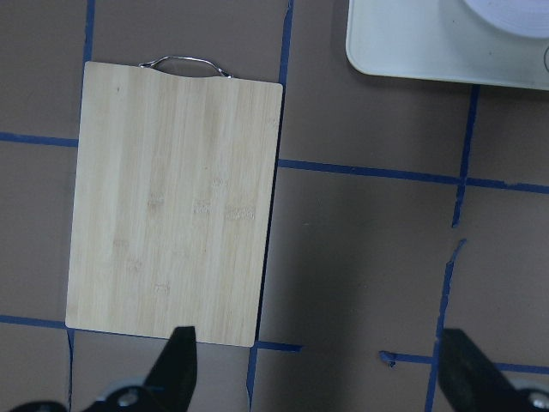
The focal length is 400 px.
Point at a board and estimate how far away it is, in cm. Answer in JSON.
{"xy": [176, 197], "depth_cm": 50.3}
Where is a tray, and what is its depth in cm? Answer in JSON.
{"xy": [429, 51], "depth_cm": 48.8}
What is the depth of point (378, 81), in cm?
49.4
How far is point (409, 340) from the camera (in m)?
0.523
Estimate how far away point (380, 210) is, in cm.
50.7
